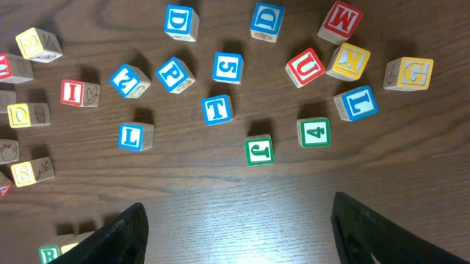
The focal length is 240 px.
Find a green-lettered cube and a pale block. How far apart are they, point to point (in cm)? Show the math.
Green-lettered cube: pixel (312, 127), depth ≈ 25.6 cm
Pale block: pixel (33, 171), depth ≈ 30.7 cm
Difference in the image plane ≈ 35.0 cm
Depth difference = 30.7 - 25.6 = 5.1 cm
Straight-line distance = sqrt(difference in the image plane^2 + depth difference^2) = sqrt(35.0^2 + 5.1^2) = 35.4 cm
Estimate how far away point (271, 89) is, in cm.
28.7
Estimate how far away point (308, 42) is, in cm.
27.7
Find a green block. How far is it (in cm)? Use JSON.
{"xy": [49, 252], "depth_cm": 31.4}
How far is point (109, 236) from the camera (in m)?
0.069
